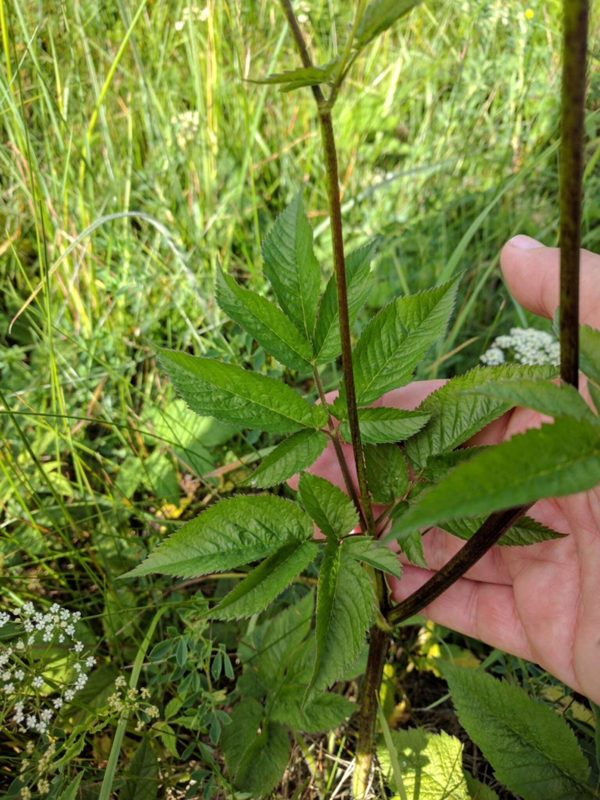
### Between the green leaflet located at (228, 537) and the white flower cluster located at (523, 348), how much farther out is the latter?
about 14.4 cm

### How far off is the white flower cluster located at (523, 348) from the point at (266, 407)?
about 18.0 cm

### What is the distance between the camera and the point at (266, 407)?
about 22.7 cm

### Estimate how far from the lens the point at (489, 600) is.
about 29.4 cm

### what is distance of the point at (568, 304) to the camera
about 16.4 cm

